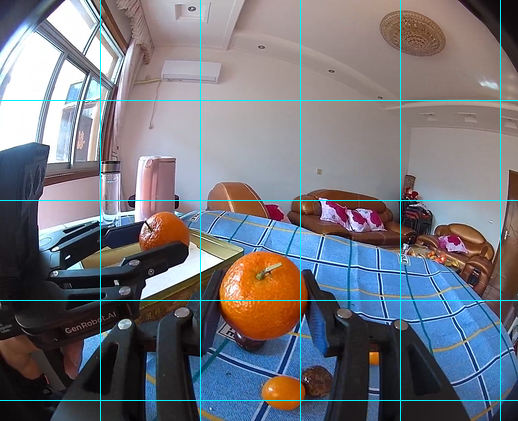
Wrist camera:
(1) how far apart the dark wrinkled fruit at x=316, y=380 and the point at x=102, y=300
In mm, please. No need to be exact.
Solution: 193 mm
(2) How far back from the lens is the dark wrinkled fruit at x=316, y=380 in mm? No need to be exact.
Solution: 144 mm
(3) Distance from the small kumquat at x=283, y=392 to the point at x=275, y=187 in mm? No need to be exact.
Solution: 2763 mm
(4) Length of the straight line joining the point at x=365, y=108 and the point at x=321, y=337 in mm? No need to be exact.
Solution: 4015 mm
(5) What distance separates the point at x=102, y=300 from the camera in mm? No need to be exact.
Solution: 70 mm
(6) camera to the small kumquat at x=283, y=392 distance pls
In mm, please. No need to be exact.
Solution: 129 mm
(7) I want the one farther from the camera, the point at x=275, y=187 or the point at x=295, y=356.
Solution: the point at x=275, y=187
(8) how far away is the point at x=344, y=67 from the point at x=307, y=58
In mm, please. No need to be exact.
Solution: 606 mm
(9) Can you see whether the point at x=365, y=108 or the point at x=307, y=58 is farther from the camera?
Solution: the point at x=365, y=108
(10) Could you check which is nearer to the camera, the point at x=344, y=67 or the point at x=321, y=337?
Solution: the point at x=321, y=337
